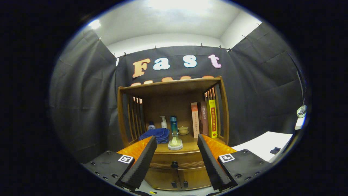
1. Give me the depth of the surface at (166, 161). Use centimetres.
36.1
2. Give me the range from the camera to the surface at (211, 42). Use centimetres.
155.1
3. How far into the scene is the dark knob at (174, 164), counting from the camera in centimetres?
33.0
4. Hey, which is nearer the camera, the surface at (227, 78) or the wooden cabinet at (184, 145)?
wooden cabinet at (184, 145)
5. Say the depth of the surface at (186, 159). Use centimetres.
35.3
